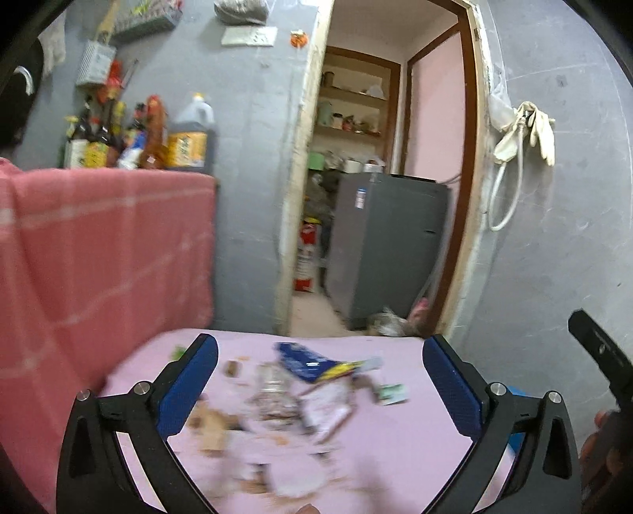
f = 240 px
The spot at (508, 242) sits 750 mm from the camera.
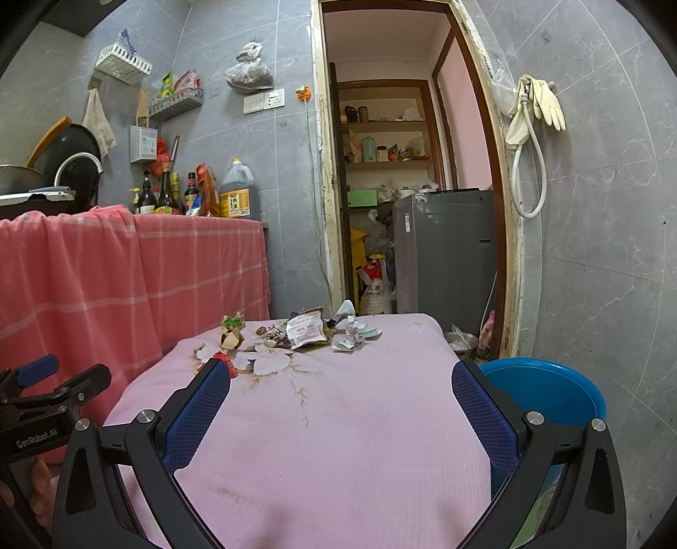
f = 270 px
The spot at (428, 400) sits 228 mm from the camera.
